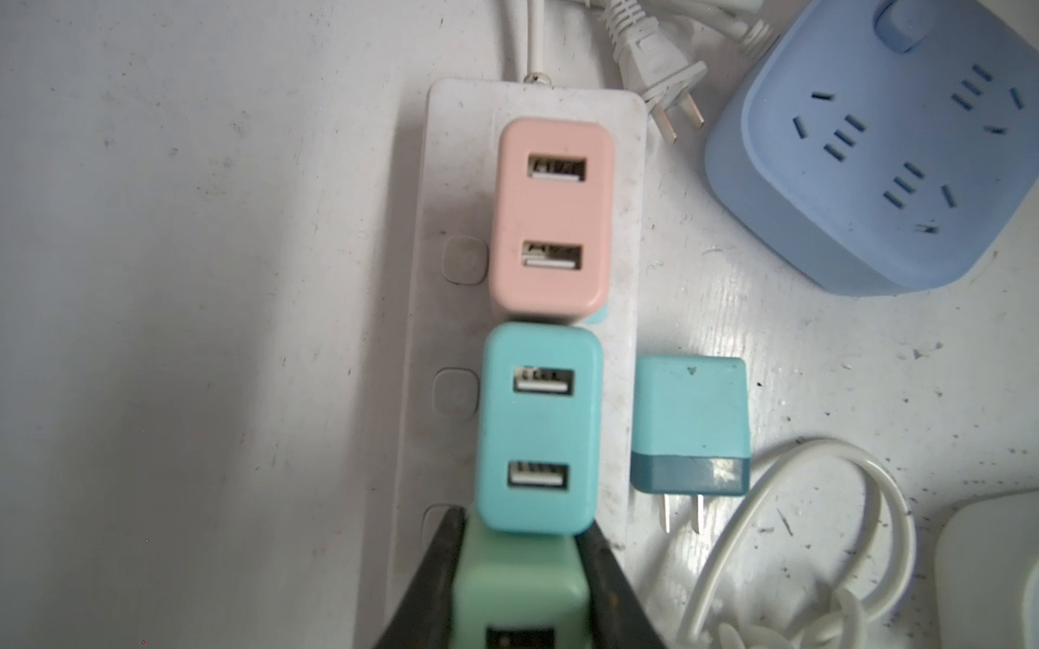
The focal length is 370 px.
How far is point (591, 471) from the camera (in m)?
0.076
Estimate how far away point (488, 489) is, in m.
0.075
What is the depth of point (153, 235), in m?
0.154
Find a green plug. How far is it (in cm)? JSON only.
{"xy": [520, 590], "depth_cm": 6.7}
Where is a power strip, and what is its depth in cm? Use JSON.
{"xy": [439, 326], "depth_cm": 12.3}
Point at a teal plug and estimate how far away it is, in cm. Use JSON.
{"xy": [537, 428], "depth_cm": 7.6}
